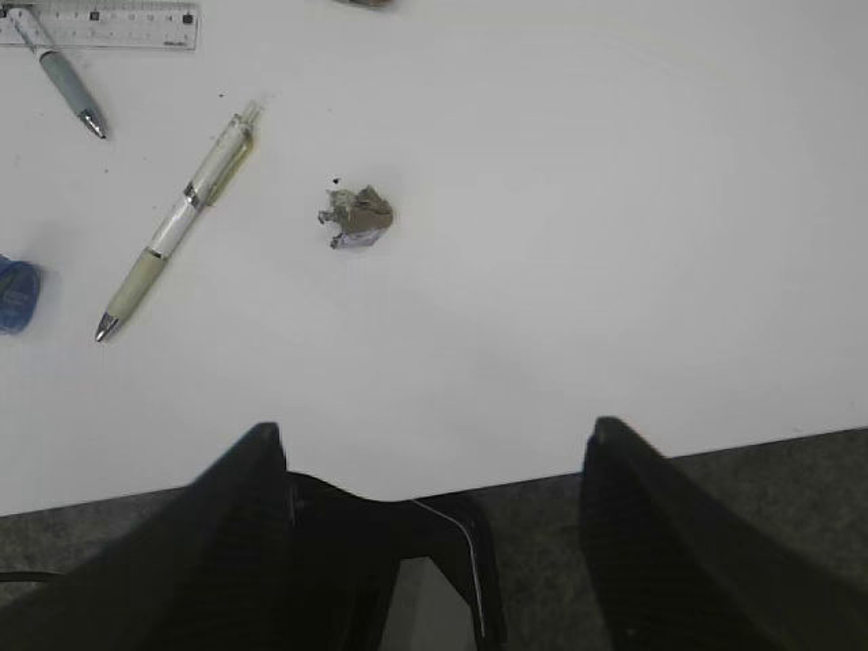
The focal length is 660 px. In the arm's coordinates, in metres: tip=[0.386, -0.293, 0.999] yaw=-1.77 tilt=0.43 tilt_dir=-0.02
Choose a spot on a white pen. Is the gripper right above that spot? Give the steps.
White pen: at (233, 145)
Spot straight below the gripper: (458, 343)
Gap right in the picture ~ -0.119 m
Gap up in the picture ~ 0.106 m
Picture right, in the arm's axes = (cos(yaw), sin(yaw)) = (cos(-1.77), sin(-1.77)) = (-0.198, -0.980)
Picture up, in the arm's axes = (-sin(yaw), cos(yaw)) = (0.980, -0.198)
Move = gap right * picture right + gap up * picture up = -0.119 * (-0.198, -0.980) + 0.106 * (0.980, -0.198) = (0.127, 0.096) m
New position = tip + move = (0.386, -0.293) + (0.127, 0.096) = (0.513, -0.197) m
Length of the move = sqrt(0.127**2 + 0.096**2) = 0.159 m
Lined up (within 0.02 m)? 0.159 >= 0.02, so no
